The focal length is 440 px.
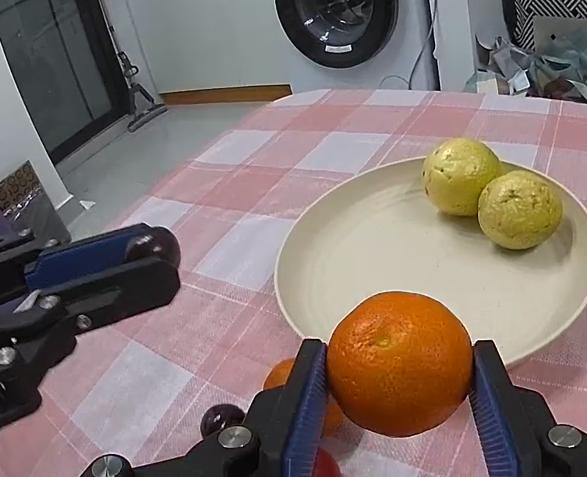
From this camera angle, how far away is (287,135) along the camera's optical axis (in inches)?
19.59

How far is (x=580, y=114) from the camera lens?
366mm

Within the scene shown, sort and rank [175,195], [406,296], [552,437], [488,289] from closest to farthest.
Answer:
[552,437] → [406,296] → [488,289] → [175,195]

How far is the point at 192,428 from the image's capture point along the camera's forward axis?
0.230 metres

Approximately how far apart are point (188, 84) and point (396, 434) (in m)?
2.521

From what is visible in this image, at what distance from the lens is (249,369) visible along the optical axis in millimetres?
252

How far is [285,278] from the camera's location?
0.882 feet

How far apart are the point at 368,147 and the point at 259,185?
11.3cm

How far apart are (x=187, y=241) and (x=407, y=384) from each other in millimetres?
311

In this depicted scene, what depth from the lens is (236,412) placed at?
21.0cm

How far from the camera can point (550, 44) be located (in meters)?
1.428

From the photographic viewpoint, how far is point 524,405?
3.17 inches

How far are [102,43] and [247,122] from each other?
2239mm

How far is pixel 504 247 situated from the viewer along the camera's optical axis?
0.809 ft

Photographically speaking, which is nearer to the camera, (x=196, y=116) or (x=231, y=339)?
(x=231, y=339)

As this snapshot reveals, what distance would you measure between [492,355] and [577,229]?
0.182 metres

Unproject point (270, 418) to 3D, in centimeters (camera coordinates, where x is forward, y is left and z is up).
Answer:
(8.8, 0.6, -3.8)

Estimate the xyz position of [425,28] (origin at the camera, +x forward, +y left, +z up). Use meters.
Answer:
(1.256, -0.394, 0.685)

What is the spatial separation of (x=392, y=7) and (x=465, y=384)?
1.381 metres

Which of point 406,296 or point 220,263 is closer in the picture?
point 406,296

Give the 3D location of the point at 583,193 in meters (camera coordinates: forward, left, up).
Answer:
(0.277, -0.215, 0.036)

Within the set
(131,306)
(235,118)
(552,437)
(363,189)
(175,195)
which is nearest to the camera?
(552,437)

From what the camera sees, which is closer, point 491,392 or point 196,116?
point 491,392
